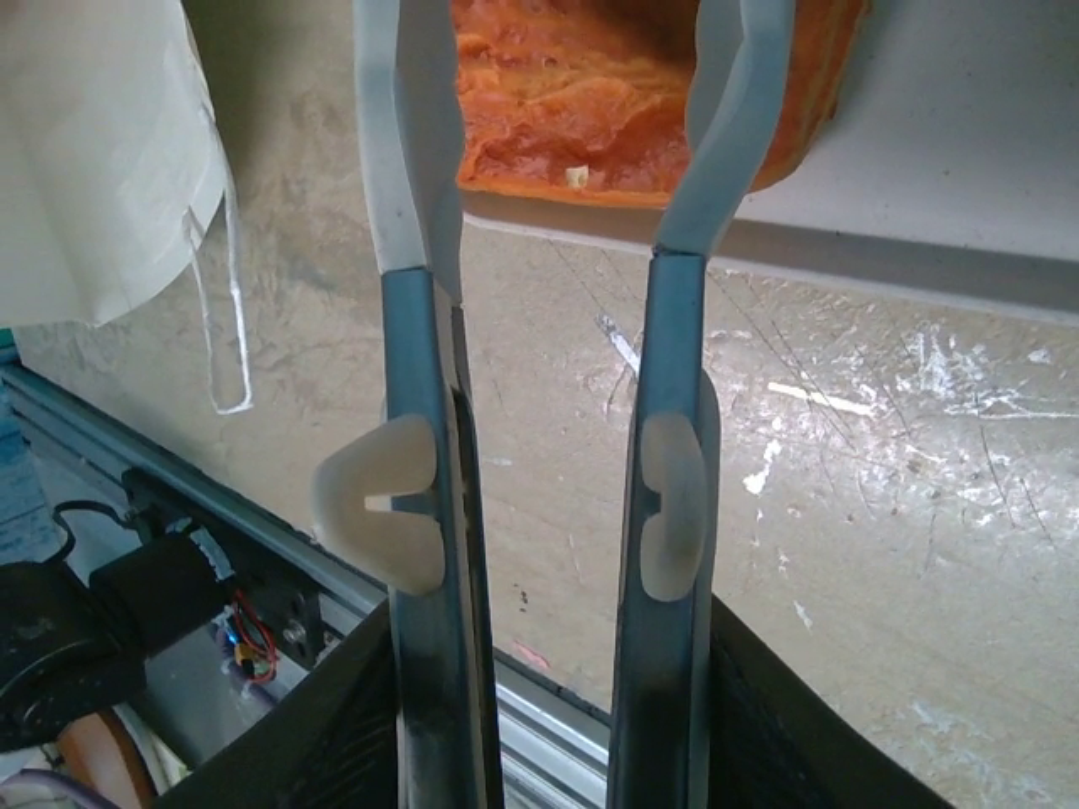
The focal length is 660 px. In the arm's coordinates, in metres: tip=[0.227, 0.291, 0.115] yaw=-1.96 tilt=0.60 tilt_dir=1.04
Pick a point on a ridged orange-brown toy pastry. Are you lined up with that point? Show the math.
Ridged orange-brown toy pastry: pixel (570, 85)
Spot straight below the gripper: (550, 625)
Offset right in the image ~ -0.042 m, ignoring height (the point only appears right of the landing spot because of the viewpoint)
Offset up in the image ~ 0.075 m
Image right, in the arm's axes = (cos(yaw), sin(yaw)) = (cos(-1.96), sin(-1.96)) = (-0.379, -0.925)
Image up, in the arm's axes = (-sin(yaw), cos(yaw)) = (0.925, -0.379)
Move = offset right * image right + offset up * image up = -0.042 * (-0.379, -0.925) + 0.075 * (0.925, -0.379) = (0.085, 0.010) m
Target = tip + move = (0.227, 0.291) + (0.085, 0.010) = (0.312, 0.301) m
Distance to move = sqrt(0.085**2 + 0.010**2) = 0.086 m
Lined up (within 0.02 m)? 0.086 >= 0.02, so no
